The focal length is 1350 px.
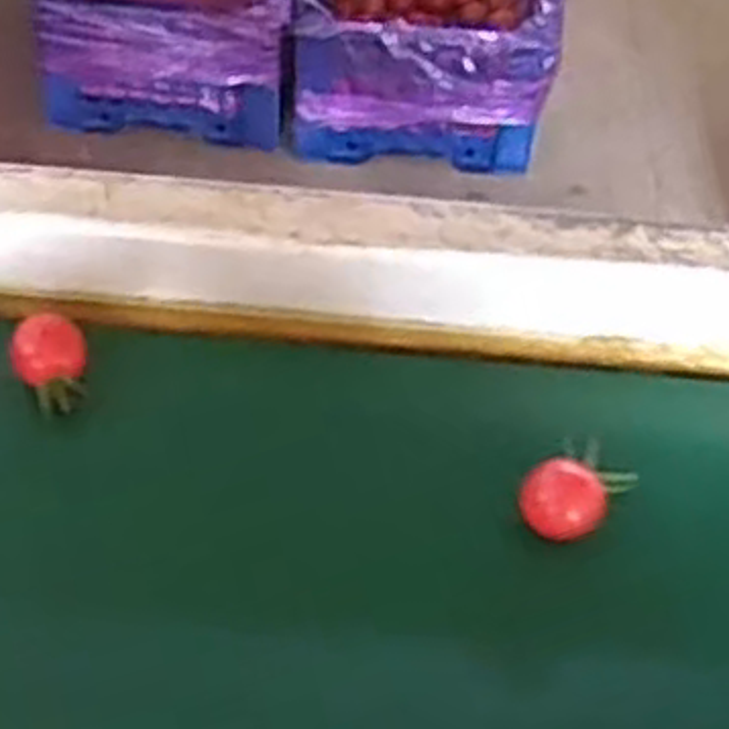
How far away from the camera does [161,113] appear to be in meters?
1.344

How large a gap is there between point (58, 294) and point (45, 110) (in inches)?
33.87

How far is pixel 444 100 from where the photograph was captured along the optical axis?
4.241ft

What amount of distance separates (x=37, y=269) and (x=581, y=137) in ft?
3.121

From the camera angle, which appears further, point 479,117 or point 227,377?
point 479,117

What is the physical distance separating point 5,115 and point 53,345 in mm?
954

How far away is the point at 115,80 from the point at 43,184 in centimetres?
82.9

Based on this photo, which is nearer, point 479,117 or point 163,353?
point 163,353

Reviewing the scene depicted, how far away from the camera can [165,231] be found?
521mm

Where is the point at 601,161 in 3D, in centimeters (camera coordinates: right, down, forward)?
(24.0, -20.6, 138.7)

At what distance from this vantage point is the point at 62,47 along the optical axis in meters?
1.281

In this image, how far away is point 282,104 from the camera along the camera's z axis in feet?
4.321

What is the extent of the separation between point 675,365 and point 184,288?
8.01 inches

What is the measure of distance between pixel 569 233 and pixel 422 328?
69 millimetres

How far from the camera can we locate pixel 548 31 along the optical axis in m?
1.257

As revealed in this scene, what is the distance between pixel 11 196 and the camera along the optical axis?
1.716ft

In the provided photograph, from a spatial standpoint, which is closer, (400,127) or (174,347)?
(174,347)

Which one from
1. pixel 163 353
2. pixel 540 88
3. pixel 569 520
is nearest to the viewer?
pixel 569 520

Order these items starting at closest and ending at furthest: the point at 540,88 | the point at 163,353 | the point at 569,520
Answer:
the point at 569,520, the point at 163,353, the point at 540,88

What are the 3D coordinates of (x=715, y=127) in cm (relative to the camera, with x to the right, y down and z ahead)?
(37.0, -25.1, 145.4)

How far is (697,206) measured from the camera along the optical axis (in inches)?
53.17

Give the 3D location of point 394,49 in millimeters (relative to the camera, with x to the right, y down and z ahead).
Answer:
(27, -293, 1253)

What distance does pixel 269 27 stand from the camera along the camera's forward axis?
125.5cm
